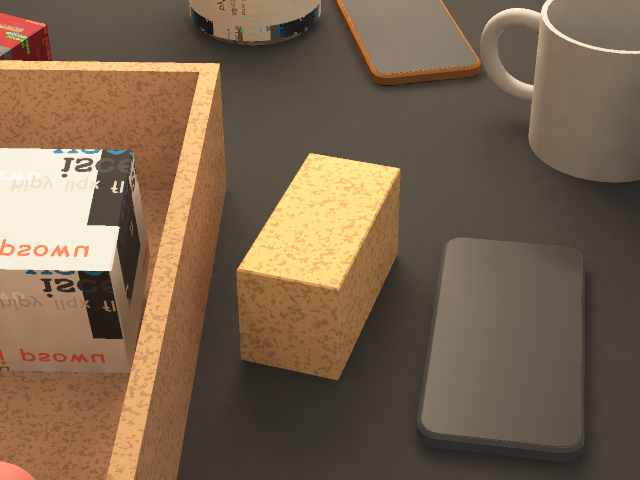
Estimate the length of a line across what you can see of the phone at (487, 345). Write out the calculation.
Physical size ≈ 6.9 cm
Edge pixels: (429, 339), (584, 356)
Apparent size = sqrt((584 - 429)^2 + (356 - 339)^2) = 156 px
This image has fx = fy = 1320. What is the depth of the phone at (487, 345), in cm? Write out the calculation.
Depth = focal length * physical size / apparent size = 1320 * 6.9 / 156 = 58.4 cm
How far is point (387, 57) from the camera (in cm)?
81.7
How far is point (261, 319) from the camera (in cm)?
58.1
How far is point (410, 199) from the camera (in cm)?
70.5
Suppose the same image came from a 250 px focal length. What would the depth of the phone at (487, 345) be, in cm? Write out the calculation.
Depth = focal length * physical size / apparent size = 250 * 6.9 / 156 = 11.1 cm
